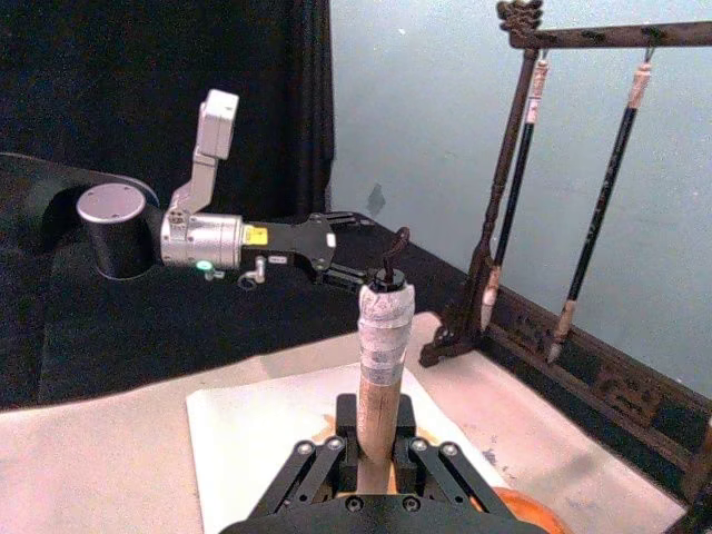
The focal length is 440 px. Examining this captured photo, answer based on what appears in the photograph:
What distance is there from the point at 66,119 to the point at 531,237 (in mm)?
870

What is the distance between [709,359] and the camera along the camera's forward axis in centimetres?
45.5

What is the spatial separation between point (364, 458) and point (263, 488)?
0.780ft

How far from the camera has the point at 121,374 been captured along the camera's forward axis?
461 mm

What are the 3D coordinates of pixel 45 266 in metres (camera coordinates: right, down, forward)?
(-0.603, -0.002, 0.848)

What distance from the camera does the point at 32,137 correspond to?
2.698ft

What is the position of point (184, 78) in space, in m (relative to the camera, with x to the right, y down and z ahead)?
(-0.354, -0.396, 0.910)

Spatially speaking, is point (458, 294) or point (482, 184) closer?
point (458, 294)

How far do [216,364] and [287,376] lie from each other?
0.273 ft

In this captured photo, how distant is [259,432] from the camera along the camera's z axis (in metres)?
0.392

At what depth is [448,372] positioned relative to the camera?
0.495m

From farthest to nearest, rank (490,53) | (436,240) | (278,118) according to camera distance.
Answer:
(278,118), (436,240), (490,53)

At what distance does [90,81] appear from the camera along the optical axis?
834 millimetres

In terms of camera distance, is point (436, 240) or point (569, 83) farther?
point (436, 240)

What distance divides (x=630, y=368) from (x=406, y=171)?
1.918 ft

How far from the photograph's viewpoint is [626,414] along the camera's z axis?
1.170 ft

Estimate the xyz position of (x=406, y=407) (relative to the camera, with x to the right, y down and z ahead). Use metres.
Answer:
(0.018, 0.047, 0.148)

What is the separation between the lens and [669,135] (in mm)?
453

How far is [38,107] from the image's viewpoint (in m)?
0.809

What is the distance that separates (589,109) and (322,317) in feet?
1.377

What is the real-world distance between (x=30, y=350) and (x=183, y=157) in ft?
1.654

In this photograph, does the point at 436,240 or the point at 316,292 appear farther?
the point at 436,240

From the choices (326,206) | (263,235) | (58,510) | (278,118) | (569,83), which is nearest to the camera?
(58,510)
